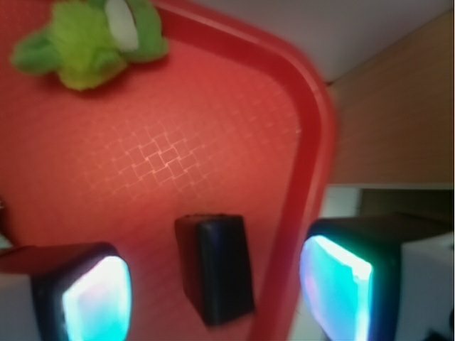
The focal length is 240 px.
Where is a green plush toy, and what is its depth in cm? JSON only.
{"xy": [89, 42], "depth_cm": 10.4}
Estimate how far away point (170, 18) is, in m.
0.134
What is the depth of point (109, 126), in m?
0.132
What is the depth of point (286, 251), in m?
0.139
